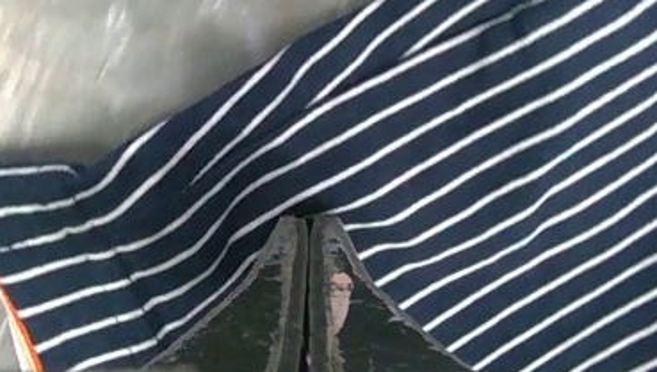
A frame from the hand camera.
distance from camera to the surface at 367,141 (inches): 5.9
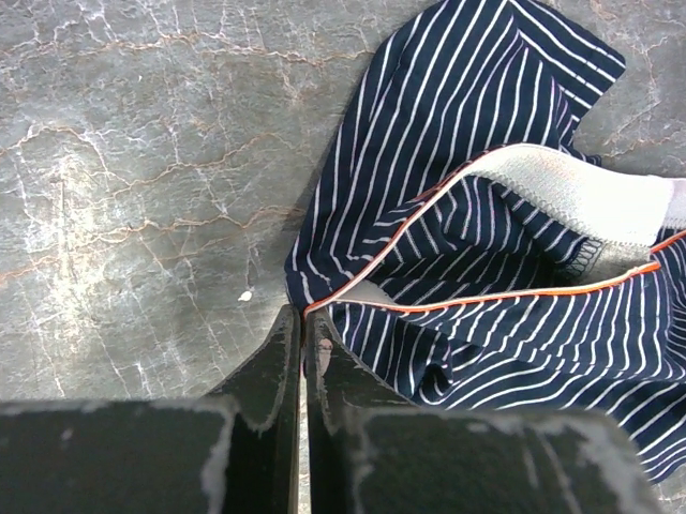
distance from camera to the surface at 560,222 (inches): 7.0
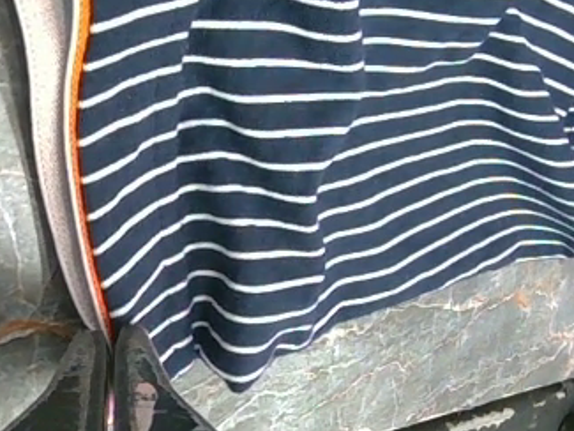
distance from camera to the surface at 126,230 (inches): 5.5
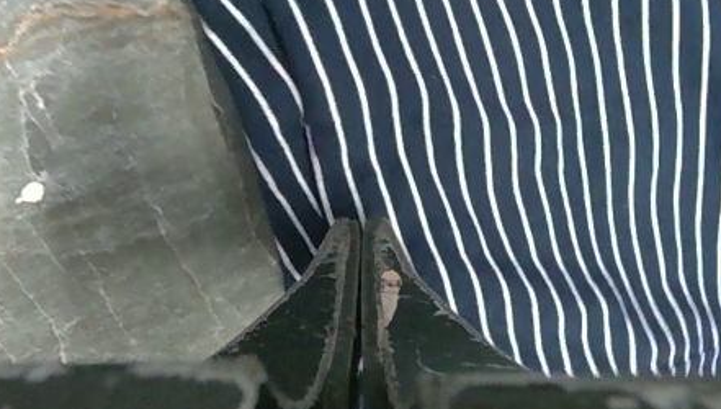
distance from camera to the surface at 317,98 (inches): 5.6
